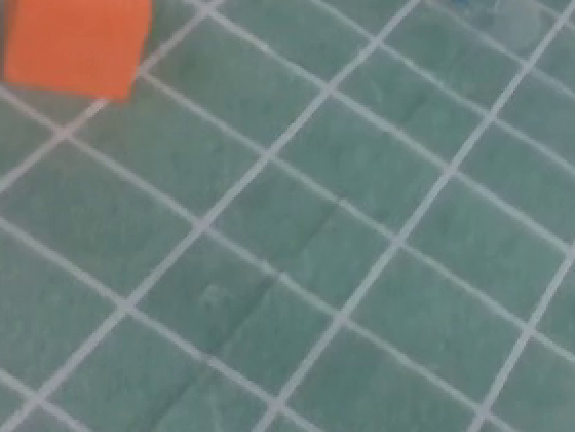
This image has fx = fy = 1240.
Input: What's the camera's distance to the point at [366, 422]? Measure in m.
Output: 0.333
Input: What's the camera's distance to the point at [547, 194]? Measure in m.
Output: 0.425
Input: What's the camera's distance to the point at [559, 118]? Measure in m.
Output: 0.455
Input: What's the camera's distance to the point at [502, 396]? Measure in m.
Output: 0.357
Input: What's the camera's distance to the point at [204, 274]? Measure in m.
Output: 0.348
